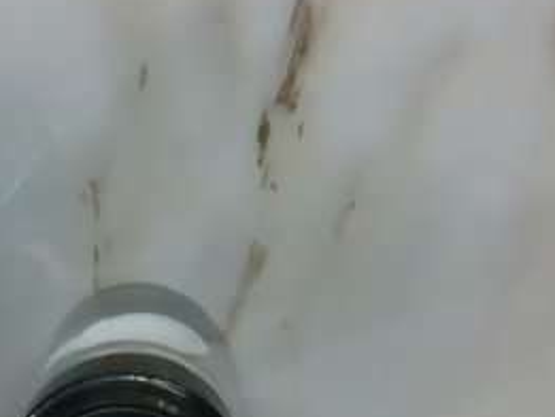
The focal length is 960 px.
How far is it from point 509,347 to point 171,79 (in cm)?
15.3

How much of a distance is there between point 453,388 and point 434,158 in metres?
0.08

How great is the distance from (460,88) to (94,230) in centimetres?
13.5

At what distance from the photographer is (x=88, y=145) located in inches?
12.98

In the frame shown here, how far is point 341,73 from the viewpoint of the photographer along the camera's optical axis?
33.6cm

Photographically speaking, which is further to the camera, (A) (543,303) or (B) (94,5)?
(A) (543,303)

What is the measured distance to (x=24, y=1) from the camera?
1.050 feet

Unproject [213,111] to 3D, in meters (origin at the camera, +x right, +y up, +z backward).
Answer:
(-0.022, 0.034, -0.333)

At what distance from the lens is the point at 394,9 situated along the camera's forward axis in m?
0.34

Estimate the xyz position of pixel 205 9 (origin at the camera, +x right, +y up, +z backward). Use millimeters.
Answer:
(-25, 68, -328)

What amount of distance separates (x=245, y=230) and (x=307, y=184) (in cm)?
2.7

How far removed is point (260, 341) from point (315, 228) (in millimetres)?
45

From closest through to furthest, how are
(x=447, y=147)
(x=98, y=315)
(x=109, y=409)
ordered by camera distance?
(x=109, y=409) < (x=98, y=315) < (x=447, y=147)

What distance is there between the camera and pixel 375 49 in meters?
0.34

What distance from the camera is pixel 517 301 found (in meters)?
0.35

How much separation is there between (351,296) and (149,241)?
0.07 meters

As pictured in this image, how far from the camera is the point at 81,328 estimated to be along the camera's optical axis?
318 mm

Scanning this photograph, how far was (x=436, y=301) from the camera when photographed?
13.84 inches

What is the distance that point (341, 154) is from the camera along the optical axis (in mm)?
341

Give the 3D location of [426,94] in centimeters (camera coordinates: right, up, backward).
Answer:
(5.0, 3.9, -34.1)

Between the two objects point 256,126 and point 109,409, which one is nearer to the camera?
point 109,409

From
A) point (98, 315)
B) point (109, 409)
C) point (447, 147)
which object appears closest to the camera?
point (109, 409)
